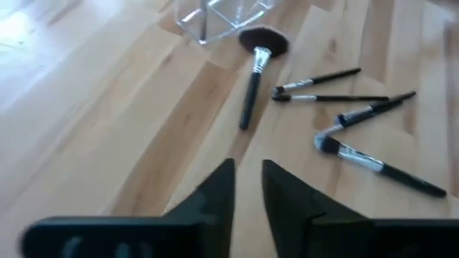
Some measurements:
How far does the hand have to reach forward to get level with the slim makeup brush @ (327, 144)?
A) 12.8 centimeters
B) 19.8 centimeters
A
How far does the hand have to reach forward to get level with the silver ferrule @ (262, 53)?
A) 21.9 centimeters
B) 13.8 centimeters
A
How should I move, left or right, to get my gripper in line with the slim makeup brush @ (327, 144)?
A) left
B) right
B
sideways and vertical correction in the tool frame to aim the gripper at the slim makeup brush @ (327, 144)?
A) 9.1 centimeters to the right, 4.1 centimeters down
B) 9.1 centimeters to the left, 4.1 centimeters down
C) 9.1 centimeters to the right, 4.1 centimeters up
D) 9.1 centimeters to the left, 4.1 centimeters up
A
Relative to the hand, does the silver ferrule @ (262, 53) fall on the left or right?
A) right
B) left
A
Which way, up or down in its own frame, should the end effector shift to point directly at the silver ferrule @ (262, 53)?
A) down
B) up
B
